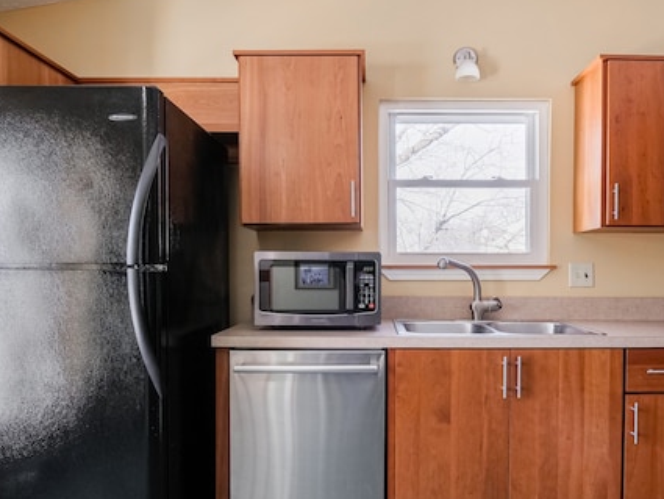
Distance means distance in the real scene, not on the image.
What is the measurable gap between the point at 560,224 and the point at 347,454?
1.50 m

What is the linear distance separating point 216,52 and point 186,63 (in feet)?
0.51

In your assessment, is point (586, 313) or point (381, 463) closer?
point (381, 463)

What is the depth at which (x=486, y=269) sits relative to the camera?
2193 mm

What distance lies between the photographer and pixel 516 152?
89.7 inches

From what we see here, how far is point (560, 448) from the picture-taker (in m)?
1.54

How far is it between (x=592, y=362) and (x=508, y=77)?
1.43m

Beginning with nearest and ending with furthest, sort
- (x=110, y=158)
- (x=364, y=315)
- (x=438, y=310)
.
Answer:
(x=110, y=158) → (x=364, y=315) → (x=438, y=310)

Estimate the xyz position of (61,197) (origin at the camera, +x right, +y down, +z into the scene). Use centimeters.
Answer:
(-81, -15, 150)

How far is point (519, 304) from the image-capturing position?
84.6 inches

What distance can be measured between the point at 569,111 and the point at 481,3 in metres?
0.68

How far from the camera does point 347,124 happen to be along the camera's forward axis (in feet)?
6.39

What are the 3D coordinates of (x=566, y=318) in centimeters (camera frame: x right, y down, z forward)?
(116, 34, 212)

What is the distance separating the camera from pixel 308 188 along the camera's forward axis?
6.44ft

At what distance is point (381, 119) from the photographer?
7.57 feet

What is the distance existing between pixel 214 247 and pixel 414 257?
3.10 feet

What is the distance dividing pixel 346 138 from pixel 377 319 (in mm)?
765

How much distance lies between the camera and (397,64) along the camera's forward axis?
230 cm

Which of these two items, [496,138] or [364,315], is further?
[496,138]

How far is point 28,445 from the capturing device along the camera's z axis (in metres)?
1.49

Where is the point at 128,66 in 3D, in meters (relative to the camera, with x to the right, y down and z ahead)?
(-0.97, -0.88, 2.43)

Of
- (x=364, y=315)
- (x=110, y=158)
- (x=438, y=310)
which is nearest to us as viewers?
(x=110, y=158)

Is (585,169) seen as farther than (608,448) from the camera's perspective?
Yes
